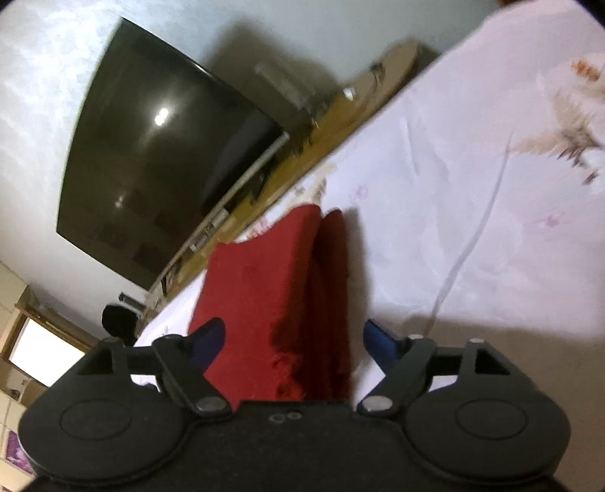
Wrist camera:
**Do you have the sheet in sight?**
Yes.

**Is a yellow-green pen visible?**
No.

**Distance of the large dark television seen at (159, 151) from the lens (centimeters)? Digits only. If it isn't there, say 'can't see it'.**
84.1

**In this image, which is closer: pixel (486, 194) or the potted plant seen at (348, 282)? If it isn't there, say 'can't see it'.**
can't see it

